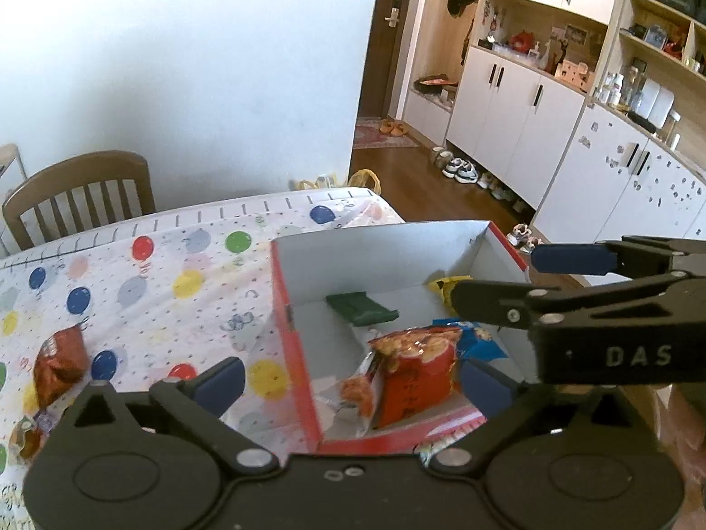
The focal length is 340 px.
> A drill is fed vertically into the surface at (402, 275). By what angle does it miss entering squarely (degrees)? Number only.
86
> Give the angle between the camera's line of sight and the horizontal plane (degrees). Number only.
44
